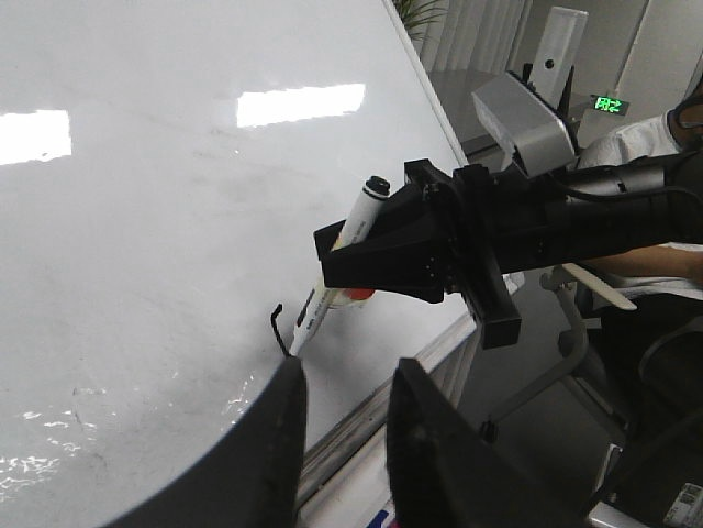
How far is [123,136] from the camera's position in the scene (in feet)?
1.062

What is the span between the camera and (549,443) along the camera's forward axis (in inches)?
59.31

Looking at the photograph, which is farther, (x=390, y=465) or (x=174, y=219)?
(x=174, y=219)

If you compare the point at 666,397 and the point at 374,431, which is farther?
the point at 666,397

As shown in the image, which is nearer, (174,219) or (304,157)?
(174,219)

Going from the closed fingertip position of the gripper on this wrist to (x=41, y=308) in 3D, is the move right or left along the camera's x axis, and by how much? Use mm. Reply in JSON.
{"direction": "left", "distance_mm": 149}

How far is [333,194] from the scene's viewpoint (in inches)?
17.77

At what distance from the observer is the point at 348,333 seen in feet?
1.344

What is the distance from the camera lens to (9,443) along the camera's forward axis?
0.236m

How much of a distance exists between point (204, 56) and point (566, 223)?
272 millimetres

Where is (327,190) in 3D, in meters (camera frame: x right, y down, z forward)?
(-0.020, -0.042, 0.448)

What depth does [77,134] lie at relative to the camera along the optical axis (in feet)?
0.994

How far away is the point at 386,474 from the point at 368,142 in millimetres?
335

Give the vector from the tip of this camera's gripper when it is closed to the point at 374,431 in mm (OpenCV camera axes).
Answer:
(16, 103, 274)

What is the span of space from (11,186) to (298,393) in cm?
23.2

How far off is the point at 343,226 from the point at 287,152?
4.43 inches

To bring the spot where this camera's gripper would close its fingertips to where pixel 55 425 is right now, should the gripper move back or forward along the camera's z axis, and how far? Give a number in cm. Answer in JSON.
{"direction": "forward", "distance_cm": 13.4}

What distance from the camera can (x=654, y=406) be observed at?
1.641 feet

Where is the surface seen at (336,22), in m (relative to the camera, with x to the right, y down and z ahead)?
(-0.016, -0.218, 0.541)

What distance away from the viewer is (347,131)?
497 mm

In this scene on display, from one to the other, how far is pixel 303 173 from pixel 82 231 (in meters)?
0.184

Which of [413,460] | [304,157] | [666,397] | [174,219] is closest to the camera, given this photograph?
[413,460]

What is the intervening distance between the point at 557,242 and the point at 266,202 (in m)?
0.198

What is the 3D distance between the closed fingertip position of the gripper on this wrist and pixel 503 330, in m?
0.195

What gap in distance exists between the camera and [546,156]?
286 millimetres

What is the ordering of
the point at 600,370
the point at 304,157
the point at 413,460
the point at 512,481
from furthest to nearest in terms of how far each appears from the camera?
the point at 600,370 > the point at 304,157 > the point at 413,460 > the point at 512,481

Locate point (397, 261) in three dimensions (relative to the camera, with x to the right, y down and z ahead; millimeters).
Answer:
(27, 11, 323)
